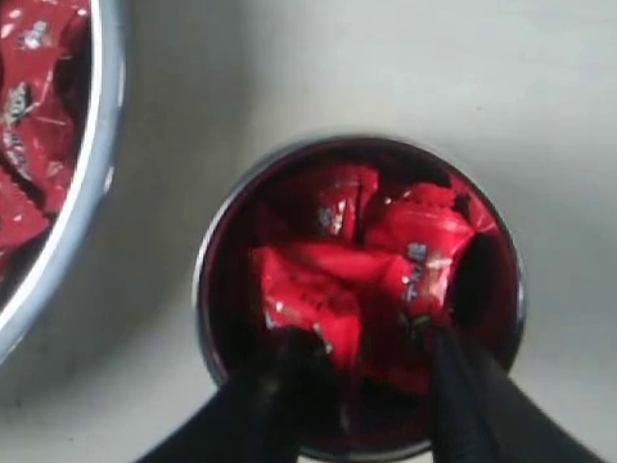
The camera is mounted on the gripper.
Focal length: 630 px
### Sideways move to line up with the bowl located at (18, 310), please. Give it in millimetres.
left by 87

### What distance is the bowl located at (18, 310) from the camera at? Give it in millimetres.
160

